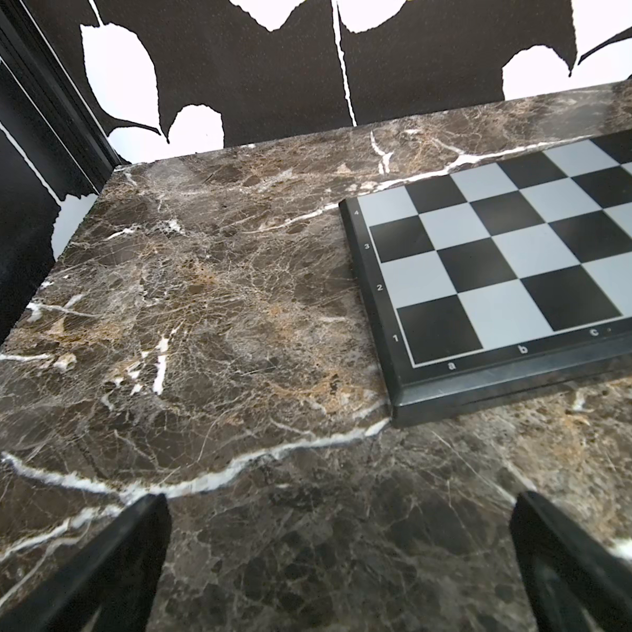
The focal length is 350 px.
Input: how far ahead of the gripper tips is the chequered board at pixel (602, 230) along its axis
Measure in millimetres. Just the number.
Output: 121
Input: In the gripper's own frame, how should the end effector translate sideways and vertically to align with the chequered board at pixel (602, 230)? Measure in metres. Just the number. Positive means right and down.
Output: 0.142, -0.037
